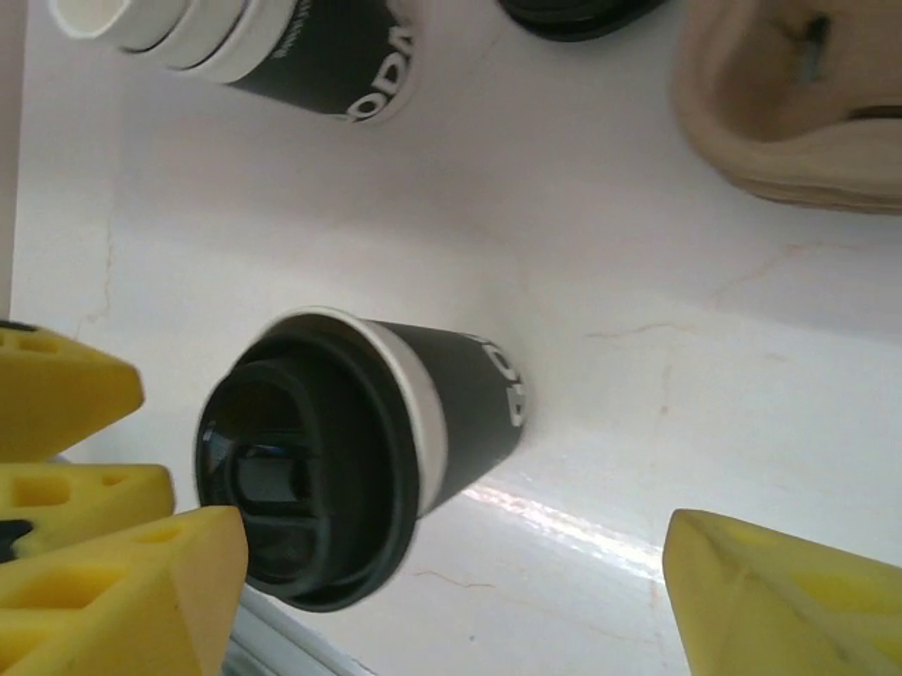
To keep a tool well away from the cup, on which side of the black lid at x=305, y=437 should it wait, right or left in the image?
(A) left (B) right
B

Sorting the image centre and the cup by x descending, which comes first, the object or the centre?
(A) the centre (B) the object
A

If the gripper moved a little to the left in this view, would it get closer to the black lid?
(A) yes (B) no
A

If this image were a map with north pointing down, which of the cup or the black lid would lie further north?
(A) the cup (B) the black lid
B

